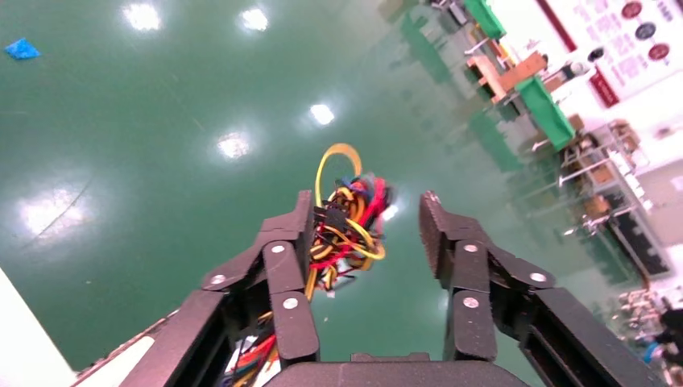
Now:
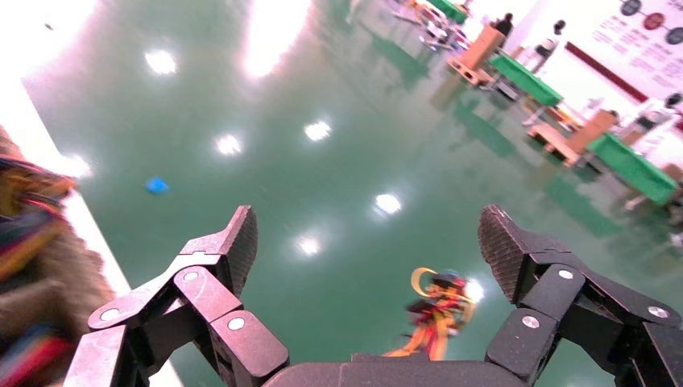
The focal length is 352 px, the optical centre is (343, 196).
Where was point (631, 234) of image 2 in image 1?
[528, 172]
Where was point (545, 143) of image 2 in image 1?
[480, 77]
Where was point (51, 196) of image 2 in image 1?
out of view
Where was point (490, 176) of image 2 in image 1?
[422, 101]
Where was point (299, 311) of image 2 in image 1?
[207, 215]
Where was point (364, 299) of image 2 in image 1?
[278, 209]
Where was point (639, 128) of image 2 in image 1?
[562, 76]
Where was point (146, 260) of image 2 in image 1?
[14, 144]
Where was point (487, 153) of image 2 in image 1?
[425, 77]
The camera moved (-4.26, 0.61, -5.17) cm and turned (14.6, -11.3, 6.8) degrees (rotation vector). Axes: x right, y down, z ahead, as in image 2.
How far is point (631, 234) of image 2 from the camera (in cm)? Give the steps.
Same point in image 1: (528, 172)
Lens distortion: small
Without the rotation = (528, 172) rotated by (-14.6, 11.3, -6.8) degrees = (631, 236)
Parallax in y = 236 − 234 = 2 px, too small to triangulate
Depth by eye ≈ 473.2 cm
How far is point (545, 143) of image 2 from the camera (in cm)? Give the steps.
Same point in image 1: (480, 77)
Lens distortion: small
Without the rotation = (480, 77) rotated by (-14.6, 11.3, -6.8) degrees = (545, 144)
Parallax in y = 144 − 143 = 1 px, too small to triangulate
Depth by eye ≈ 549.7 cm
